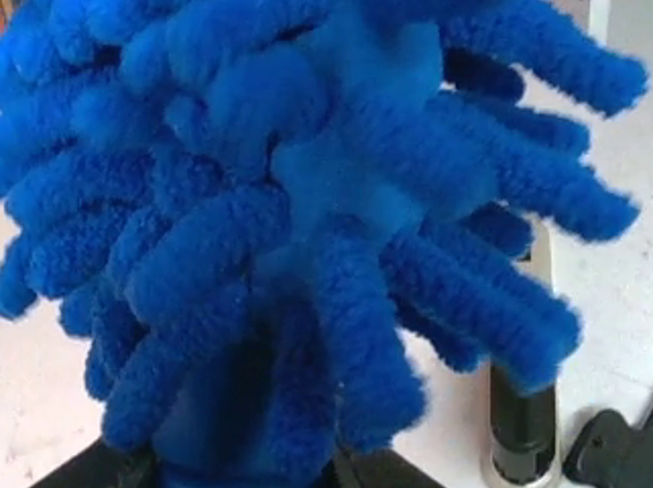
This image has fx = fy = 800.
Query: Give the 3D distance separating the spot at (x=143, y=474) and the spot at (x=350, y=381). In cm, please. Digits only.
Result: 3.3
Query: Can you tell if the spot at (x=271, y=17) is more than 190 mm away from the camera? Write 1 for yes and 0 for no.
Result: 0
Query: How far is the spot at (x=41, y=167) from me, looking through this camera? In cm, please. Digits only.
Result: 10.0
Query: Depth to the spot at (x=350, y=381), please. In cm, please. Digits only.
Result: 8.2
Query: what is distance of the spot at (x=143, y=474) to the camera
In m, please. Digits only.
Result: 0.097
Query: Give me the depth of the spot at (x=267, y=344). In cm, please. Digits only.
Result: 9.6
